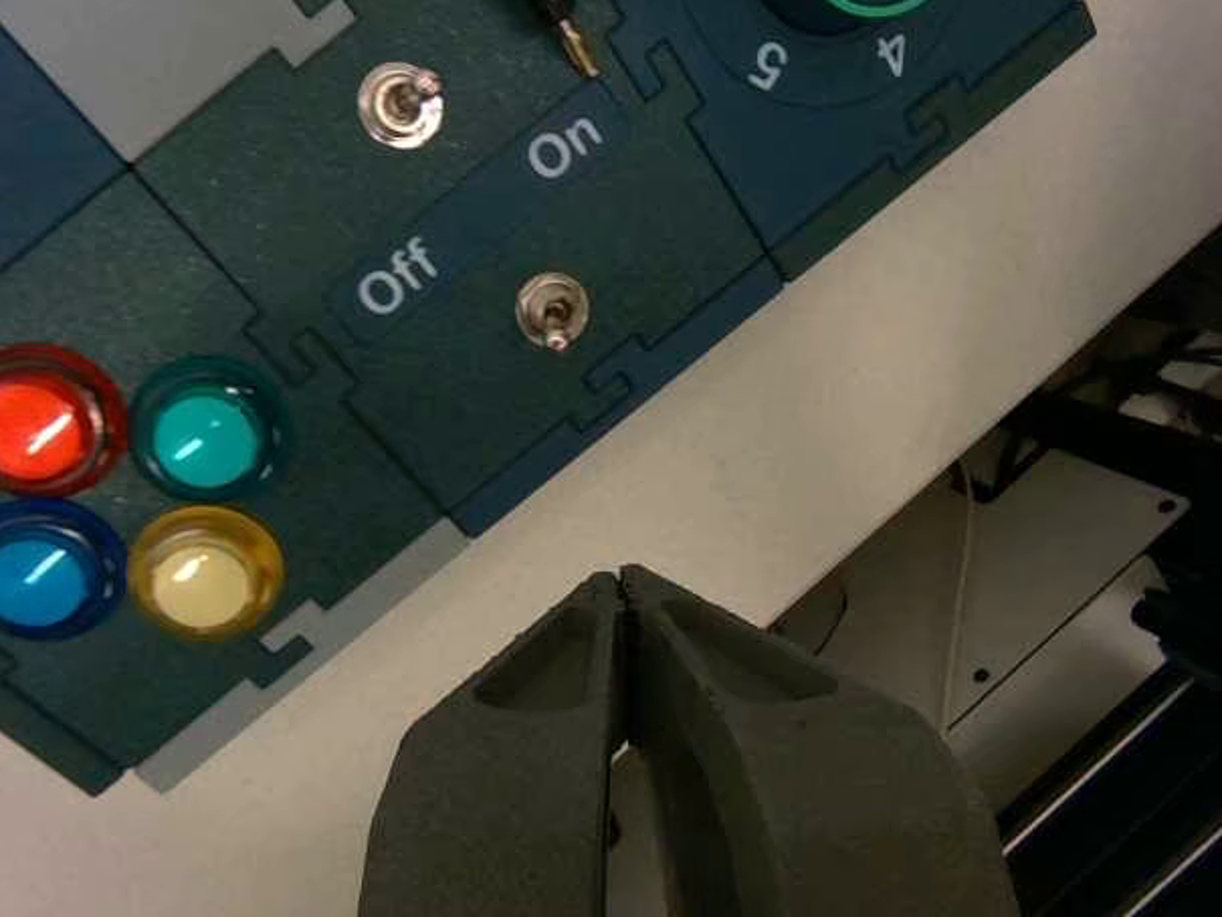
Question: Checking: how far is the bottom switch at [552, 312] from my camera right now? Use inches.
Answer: Somewhere near 7.9 inches.

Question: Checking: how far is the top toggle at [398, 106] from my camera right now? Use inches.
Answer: Somewhere near 7.1 inches.

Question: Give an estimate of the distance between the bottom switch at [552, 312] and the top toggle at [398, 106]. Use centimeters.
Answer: I'd say 5.5 centimeters.

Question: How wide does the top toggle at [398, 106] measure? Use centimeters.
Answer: It's about 1.7 centimeters across.

